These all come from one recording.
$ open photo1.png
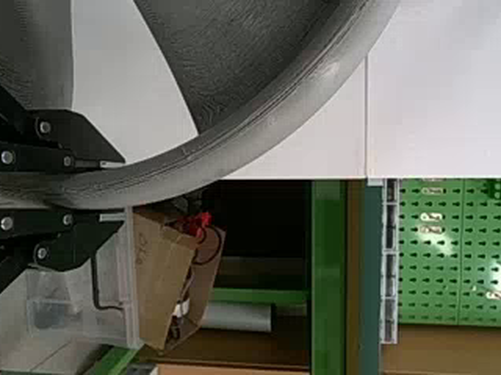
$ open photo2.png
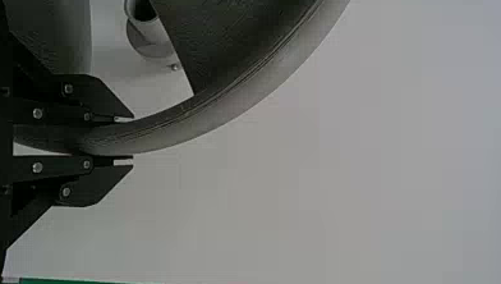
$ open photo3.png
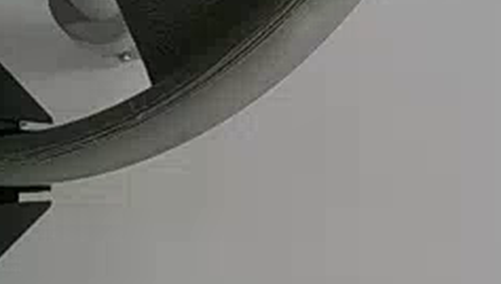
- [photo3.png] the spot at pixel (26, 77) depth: 0.36 meters
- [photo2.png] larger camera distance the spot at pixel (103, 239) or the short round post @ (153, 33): the spot at pixel (103, 239)
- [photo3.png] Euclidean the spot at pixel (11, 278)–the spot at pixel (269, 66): 0.32 meters
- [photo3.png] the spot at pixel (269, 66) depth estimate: 0.11 meters
